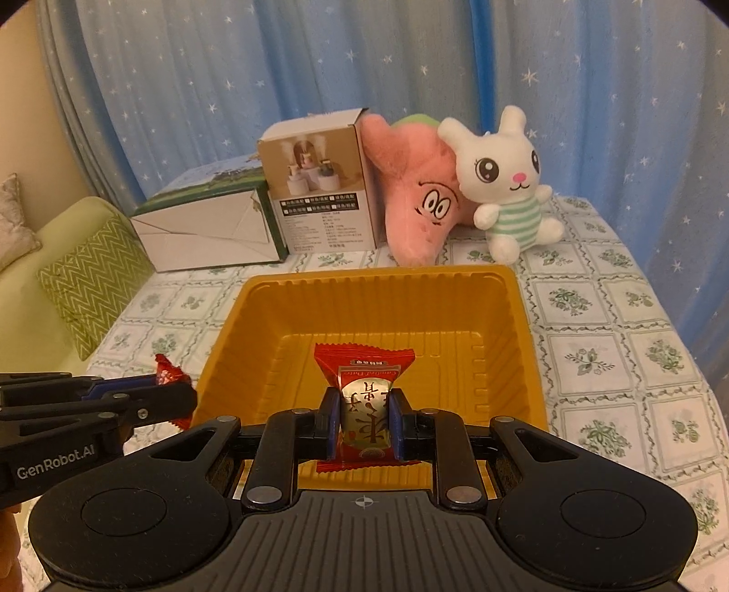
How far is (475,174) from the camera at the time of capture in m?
0.356

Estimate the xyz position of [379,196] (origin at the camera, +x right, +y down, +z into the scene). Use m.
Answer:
(0.022, -0.167, 0.460)

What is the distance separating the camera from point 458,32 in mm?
384

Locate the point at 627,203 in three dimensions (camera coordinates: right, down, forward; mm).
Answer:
(536, -227, 513)

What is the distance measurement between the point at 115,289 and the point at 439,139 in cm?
111.6

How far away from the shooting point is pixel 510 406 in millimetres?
238

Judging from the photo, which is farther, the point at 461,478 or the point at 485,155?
the point at 485,155

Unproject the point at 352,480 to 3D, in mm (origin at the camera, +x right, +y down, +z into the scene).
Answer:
(-9, 129, 244)

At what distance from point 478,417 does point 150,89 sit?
3.863ft

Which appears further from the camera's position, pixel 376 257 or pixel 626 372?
pixel 376 257

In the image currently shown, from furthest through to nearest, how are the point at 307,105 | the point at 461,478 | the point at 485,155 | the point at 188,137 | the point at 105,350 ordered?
the point at 188,137, the point at 307,105, the point at 105,350, the point at 485,155, the point at 461,478

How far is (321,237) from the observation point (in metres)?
0.477

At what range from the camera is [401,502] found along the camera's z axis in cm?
5.5

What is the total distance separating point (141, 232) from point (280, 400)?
41.4 centimetres

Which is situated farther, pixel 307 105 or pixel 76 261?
pixel 76 261

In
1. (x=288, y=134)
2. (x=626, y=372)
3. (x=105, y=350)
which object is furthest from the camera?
(x=105, y=350)

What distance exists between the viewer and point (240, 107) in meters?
0.671

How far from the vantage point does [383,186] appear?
0.440 meters

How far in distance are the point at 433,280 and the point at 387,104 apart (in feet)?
1.546

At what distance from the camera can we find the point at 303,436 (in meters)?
0.089

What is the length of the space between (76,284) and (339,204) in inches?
40.56

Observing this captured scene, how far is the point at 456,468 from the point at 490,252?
0.375 metres

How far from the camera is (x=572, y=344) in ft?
0.991
